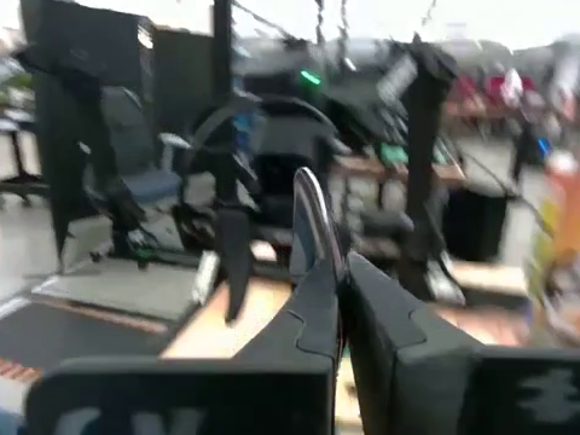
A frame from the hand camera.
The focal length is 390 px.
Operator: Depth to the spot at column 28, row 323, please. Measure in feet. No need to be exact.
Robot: 7 feet.
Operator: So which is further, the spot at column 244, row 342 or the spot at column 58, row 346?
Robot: The spot at column 58, row 346.
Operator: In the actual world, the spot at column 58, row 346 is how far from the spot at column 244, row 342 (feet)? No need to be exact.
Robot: 6 feet.
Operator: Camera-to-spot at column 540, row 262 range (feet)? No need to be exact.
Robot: 2 feet.
